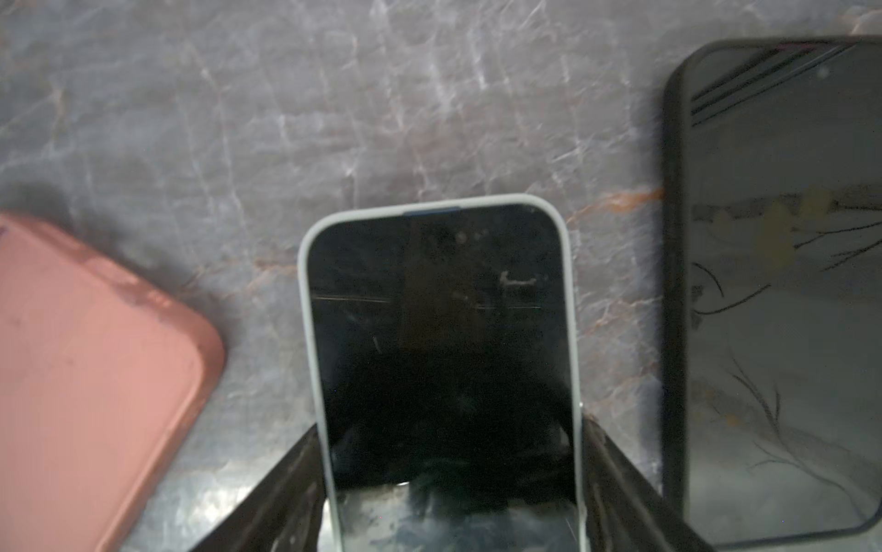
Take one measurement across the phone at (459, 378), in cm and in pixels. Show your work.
Physical size ≈ 7.3 cm
Edge pixels: (313, 388), (577, 370)
Apparent size = sqrt((577 - 313)^2 + (388 - 370)^2) = 265 px
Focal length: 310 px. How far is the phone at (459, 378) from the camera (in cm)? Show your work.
Distance from the camera = focal length * physical size / apparent size = 310 * 7.3 / 265 = 8.5 cm
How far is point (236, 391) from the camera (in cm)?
9.5
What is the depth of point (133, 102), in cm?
8.9
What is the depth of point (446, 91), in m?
0.095
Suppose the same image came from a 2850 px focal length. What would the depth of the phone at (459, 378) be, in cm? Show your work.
Distance from the camera = focal length * physical size / apparent size = 2850 * 7.3 / 265 = 78.5 cm
